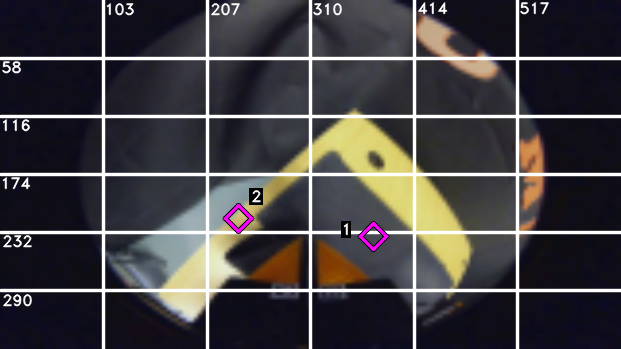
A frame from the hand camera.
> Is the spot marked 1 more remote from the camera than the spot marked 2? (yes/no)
yes
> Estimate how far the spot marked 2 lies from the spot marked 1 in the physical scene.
It's about 25.9 centimeters.
